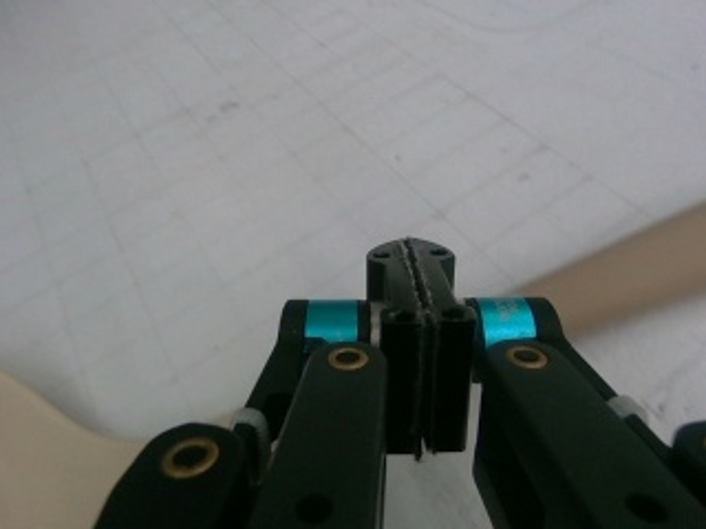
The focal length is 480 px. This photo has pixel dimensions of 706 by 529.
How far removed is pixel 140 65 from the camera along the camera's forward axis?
0.238 m

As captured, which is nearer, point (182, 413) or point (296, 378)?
point (296, 378)

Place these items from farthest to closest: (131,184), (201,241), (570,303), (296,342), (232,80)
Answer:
(232,80) > (131,184) > (201,241) > (570,303) > (296,342)

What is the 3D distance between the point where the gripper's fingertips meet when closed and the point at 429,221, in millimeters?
47

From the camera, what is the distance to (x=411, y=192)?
0.527 ft

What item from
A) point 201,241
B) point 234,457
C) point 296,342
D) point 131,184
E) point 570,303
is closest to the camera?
point 234,457

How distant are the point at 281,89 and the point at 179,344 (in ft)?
0.398

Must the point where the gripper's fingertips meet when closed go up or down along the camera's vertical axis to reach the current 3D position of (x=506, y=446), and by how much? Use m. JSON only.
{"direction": "down", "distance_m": 0.018}

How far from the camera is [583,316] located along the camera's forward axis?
10.8cm

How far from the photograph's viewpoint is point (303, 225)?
15.9 cm

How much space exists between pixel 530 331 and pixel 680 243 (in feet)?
0.268

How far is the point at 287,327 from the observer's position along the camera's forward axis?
0.084m

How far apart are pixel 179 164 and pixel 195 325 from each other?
0.248 ft

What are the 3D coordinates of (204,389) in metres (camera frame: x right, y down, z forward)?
(-0.041, 0.034, 0.131)

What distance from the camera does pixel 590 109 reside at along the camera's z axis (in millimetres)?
171

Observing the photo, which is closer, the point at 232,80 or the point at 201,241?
the point at 201,241

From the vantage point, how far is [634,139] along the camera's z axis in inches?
6.26

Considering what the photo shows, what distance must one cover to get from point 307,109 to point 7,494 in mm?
157

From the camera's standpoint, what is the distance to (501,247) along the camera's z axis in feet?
0.467

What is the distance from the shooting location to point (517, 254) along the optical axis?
0.460 ft

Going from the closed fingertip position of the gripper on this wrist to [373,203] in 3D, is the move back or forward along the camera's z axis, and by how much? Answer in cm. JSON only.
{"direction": "forward", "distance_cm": 4.8}

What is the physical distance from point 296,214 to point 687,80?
150mm

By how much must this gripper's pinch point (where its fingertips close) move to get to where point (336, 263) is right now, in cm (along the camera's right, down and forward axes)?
(-1.5, -0.7, 3.6)

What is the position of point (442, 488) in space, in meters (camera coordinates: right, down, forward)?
(0.020, 0.050, 0.107)

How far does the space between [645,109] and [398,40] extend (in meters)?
0.106

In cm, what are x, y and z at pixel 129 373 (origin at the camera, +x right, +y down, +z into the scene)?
(-6.4, 3.1, 13.8)

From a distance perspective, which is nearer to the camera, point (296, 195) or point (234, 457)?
point (234, 457)
